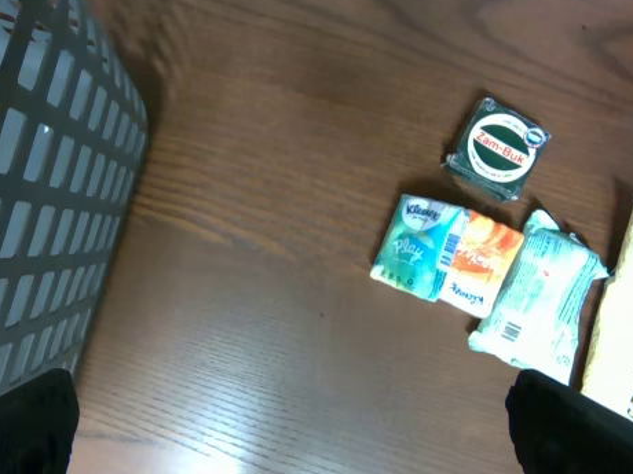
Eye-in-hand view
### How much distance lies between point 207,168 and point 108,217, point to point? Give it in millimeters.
95 mm.

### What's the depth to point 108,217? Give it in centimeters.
32.5 cm.

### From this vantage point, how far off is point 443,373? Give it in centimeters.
38.4 cm.

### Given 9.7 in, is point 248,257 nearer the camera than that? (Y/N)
N.

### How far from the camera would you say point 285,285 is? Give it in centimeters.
38.1 cm.

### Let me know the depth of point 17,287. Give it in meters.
0.217 m.

